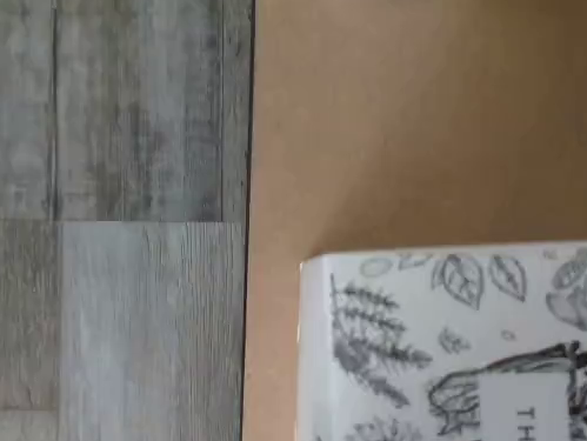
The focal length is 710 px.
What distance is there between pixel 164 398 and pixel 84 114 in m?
0.154

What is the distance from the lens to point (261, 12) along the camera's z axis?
31.0 centimetres

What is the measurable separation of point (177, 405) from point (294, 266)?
118mm

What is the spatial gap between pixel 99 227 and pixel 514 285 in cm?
29.1

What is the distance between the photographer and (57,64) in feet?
1.243

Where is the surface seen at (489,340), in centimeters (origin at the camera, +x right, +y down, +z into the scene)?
(3.3, 2.0, 11.7)

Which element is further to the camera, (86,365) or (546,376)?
(86,365)

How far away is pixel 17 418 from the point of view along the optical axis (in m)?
0.365

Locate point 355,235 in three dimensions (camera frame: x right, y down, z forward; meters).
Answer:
(0.027, 0.007, 0.304)

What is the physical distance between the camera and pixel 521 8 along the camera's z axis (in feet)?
1.023

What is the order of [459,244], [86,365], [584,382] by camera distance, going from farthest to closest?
[86,365] > [459,244] > [584,382]

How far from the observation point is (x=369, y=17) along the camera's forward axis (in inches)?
12.19

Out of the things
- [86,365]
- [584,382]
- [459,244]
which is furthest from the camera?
[86,365]

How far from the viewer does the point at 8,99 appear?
1.236 feet

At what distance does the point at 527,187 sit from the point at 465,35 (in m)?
0.071

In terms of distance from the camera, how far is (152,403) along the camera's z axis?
1.208 feet

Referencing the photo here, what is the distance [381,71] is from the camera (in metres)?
0.309

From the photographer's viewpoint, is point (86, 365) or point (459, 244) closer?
point (459, 244)

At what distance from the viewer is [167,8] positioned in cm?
38.3

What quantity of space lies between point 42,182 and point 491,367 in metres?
0.308

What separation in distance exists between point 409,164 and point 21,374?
0.224 meters

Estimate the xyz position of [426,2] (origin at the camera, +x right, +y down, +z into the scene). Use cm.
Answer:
(5.8, -9.4, 31.0)

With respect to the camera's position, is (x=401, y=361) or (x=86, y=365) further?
(x=86, y=365)
